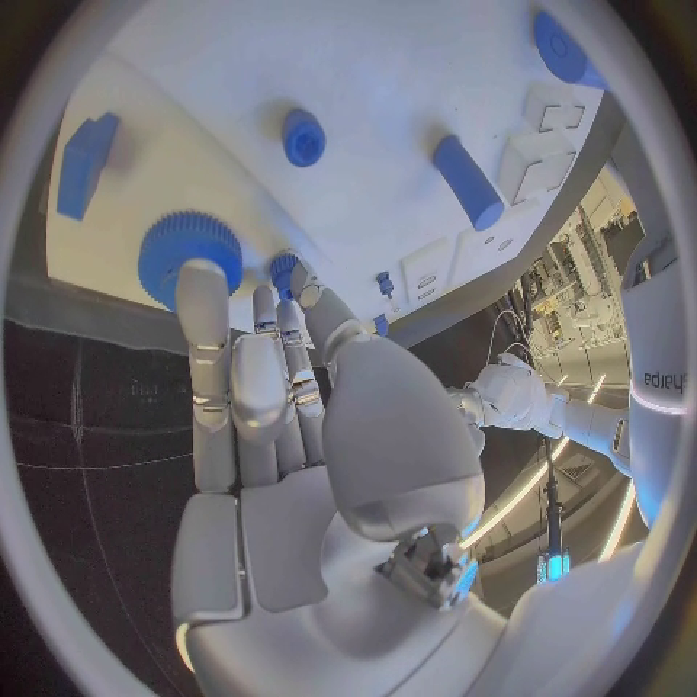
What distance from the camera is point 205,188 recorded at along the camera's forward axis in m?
0.064

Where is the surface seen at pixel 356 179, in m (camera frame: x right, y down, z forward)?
(0.007, -0.063, 0.078)

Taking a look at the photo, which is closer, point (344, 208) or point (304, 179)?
point (304, 179)

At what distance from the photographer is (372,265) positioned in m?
0.167

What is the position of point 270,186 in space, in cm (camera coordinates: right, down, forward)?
(-2.9, -5.4, 6.7)

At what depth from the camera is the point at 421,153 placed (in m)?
0.071

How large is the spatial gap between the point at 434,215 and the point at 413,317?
241mm

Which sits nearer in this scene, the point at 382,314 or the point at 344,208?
the point at 344,208

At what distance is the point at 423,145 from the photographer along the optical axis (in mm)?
68

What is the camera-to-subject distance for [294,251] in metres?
0.122

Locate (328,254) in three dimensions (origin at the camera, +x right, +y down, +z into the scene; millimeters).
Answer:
(-8, -48, 119)

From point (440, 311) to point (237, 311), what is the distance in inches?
15.64

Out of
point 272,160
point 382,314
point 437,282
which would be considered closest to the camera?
point 272,160

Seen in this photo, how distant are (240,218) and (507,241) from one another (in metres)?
0.287

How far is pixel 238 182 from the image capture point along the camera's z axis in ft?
0.229

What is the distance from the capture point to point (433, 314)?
39.5 cm

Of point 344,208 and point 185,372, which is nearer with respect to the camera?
point 344,208

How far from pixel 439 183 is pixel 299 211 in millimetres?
82

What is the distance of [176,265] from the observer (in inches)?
2.82

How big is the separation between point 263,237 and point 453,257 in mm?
199

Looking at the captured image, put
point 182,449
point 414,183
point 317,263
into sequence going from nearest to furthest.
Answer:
point 414,183 → point 317,263 → point 182,449

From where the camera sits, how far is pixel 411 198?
9.7 centimetres

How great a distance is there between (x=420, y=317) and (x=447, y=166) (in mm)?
332
